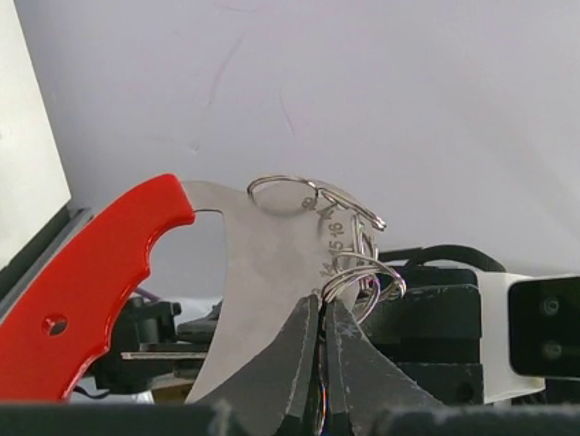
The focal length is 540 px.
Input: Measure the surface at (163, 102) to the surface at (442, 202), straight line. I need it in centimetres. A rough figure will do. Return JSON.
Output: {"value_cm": 43}
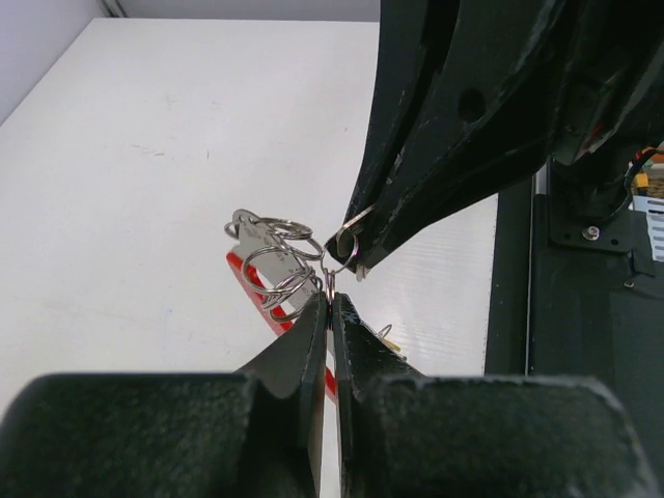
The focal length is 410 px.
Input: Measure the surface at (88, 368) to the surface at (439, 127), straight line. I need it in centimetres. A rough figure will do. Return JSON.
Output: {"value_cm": 41}
